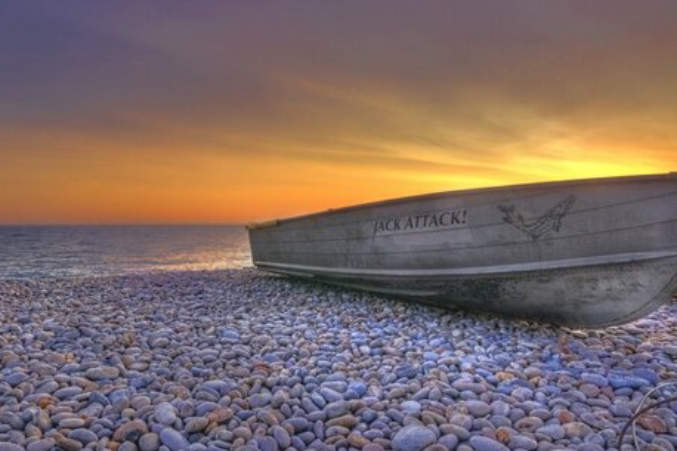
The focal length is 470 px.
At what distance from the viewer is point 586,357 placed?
184 inches

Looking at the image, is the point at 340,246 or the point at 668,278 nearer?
the point at 668,278

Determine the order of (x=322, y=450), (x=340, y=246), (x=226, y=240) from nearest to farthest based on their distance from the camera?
(x=322, y=450), (x=340, y=246), (x=226, y=240)

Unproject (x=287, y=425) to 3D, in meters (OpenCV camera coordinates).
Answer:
(-0.35, 1.37, 3.20)

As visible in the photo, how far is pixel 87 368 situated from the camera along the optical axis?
4.30 m

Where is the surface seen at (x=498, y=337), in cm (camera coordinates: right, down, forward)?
(182, 128, 537)

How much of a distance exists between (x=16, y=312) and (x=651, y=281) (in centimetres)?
830

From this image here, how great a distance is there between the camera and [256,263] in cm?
1123

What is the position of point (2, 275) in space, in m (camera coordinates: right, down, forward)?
(-12.15, 1.82, 16.62)

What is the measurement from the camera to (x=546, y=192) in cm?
509

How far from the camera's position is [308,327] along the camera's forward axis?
233 inches

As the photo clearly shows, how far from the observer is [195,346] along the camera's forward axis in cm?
509

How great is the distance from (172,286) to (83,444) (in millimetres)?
7157

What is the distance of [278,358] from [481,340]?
226 cm

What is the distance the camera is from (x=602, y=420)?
3.31 metres

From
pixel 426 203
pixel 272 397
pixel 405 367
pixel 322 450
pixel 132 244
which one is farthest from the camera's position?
pixel 132 244

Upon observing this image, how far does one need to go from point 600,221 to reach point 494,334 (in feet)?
5.62

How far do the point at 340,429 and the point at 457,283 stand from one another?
3.37m

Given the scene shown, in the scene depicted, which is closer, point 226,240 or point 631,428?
point 631,428

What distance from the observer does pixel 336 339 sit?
17.6 ft

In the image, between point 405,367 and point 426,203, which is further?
point 426,203

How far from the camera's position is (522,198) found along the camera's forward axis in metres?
5.24

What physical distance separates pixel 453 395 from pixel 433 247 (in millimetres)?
2742
